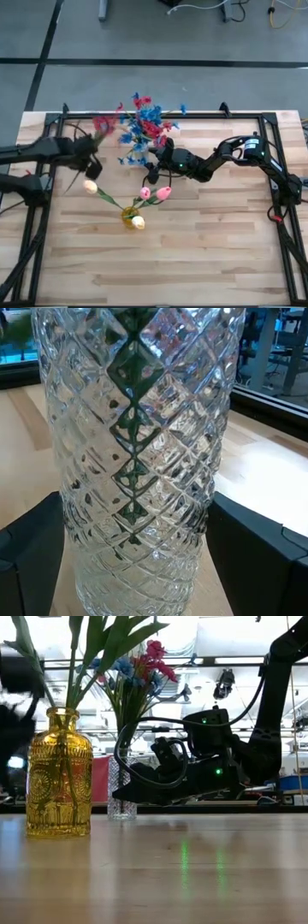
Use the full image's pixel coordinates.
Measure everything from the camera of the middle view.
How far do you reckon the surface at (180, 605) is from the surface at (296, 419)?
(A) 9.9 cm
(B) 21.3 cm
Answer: B
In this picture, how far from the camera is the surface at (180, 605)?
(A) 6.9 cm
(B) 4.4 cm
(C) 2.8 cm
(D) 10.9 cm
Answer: D
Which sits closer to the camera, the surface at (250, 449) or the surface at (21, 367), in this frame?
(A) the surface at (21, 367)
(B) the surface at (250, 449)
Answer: B
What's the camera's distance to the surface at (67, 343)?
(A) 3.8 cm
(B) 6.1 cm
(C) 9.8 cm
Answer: B
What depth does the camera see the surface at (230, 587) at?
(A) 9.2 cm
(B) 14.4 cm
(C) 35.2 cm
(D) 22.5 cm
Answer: A
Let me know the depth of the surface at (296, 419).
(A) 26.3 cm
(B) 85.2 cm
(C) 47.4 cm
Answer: A
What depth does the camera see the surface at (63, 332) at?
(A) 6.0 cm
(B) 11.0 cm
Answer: A
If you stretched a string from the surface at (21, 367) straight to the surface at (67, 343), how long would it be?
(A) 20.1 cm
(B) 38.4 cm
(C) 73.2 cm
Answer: B
